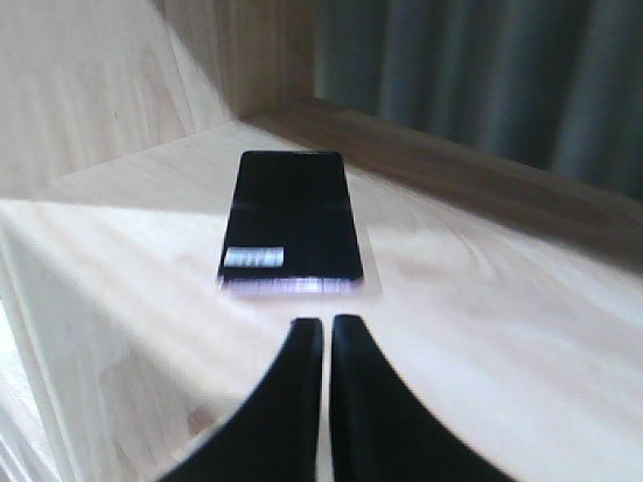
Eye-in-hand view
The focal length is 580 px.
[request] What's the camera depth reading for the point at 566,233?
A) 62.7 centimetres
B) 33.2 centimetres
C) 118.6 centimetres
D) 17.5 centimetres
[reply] B
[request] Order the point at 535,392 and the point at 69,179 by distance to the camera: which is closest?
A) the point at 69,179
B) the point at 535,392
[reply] B
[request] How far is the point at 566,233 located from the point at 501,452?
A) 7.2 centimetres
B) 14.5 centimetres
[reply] B
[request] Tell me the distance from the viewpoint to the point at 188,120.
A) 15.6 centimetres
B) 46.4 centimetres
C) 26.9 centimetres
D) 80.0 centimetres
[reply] B
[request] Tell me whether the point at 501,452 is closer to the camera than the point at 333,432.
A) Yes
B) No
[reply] B
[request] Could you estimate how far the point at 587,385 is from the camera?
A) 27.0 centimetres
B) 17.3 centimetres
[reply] A
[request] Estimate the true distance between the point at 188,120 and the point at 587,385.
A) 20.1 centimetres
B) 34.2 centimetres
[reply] B
